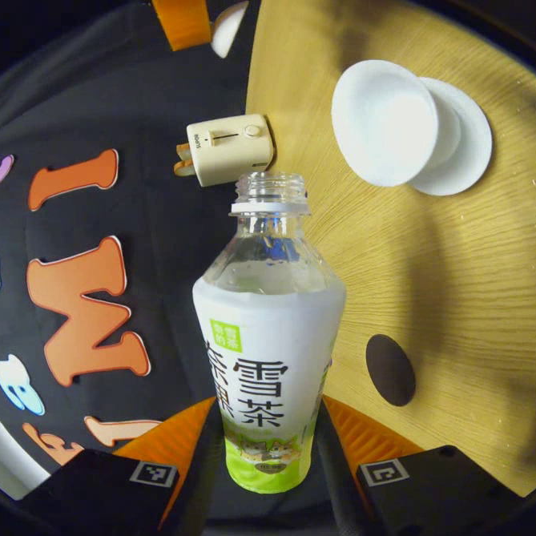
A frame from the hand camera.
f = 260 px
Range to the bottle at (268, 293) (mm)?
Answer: approximately 78 millimeters
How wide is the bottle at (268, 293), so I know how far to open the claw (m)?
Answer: approximately 0.049 meters
